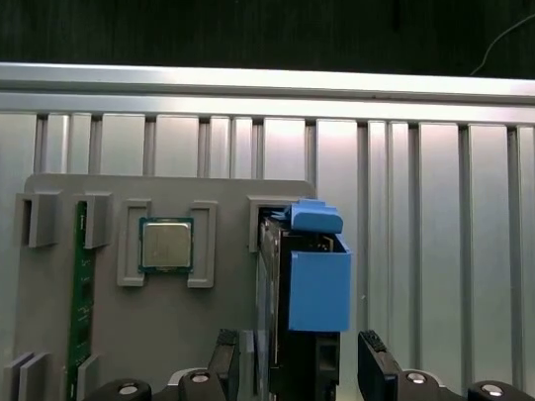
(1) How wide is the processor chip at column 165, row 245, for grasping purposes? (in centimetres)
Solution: 3.5 cm
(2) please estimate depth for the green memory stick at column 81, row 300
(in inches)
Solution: 9.8 in
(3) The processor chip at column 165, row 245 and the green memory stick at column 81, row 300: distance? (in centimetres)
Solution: 6.3 cm
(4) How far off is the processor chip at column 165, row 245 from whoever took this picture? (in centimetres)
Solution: 26.0 cm
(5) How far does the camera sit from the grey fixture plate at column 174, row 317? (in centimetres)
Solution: 26.9 cm
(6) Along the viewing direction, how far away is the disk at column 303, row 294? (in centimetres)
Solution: 12.8 cm
